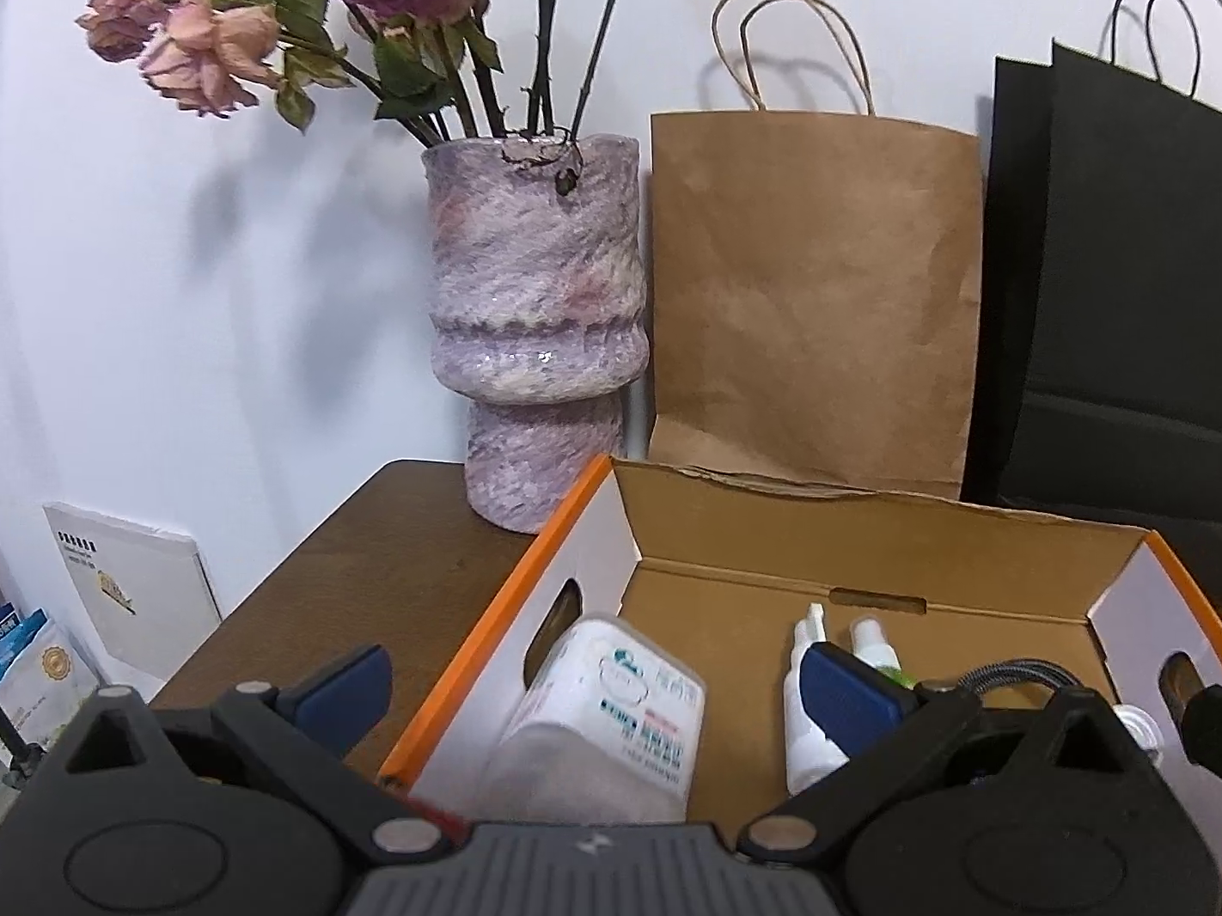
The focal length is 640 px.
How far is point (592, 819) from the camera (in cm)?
18.2
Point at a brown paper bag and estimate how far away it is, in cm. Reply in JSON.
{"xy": [817, 247], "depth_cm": 34.1}
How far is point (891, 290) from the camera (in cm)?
33.5
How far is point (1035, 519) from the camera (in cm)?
29.1
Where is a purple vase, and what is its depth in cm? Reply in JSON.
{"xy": [536, 306], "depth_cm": 32.8}
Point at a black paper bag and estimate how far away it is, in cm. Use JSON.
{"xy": [1133, 352], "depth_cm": 26.7}
